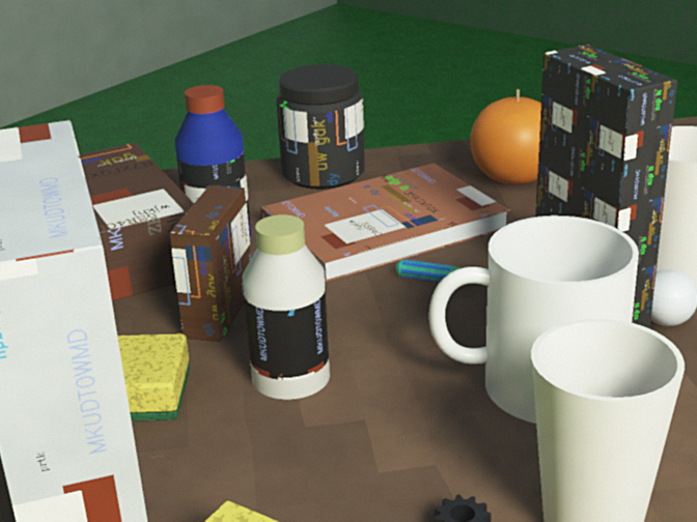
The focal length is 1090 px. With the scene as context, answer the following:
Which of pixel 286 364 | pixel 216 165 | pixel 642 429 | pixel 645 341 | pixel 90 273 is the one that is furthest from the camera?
pixel 216 165

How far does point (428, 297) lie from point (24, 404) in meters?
0.40

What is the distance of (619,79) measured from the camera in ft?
2.21

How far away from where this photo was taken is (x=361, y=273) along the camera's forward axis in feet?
2.79

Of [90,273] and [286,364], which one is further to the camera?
[286,364]

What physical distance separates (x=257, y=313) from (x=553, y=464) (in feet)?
0.71

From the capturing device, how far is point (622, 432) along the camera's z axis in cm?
52.2

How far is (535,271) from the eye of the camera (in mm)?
716

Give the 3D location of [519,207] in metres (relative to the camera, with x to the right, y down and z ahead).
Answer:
(0.148, -0.046, 0.946)

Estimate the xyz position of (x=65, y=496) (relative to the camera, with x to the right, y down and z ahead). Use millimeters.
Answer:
(-131, 109, 506)

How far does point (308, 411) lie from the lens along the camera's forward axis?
2.276ft

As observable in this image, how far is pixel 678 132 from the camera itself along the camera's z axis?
2.687ft

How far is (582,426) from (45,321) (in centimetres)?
25.6

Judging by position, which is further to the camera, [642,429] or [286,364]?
[286,364]

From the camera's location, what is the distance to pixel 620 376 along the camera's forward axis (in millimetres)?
582

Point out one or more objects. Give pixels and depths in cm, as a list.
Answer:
- box (607, 150): 68.8 cm
- screwdriver (423, 270): 83.1 cm
- bottle (285, 312): 67.5 cm
- jar (321, 126): 95.9 cm

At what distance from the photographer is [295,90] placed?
95.3cm

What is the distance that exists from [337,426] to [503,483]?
0.11 meters
